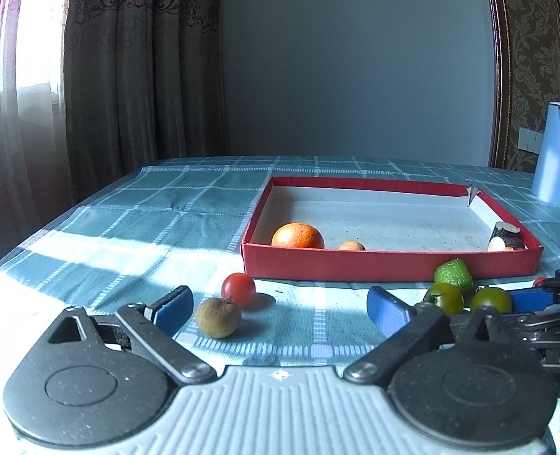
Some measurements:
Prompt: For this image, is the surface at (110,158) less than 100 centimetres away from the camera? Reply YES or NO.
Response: YES.

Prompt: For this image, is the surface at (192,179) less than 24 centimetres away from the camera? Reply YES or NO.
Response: NO.

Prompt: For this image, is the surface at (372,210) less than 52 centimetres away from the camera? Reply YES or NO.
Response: YES.

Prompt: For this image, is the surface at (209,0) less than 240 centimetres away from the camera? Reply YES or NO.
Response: YES.

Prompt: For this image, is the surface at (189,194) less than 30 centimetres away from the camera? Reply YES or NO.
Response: NO.

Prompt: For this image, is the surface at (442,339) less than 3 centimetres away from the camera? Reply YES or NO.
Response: NO.

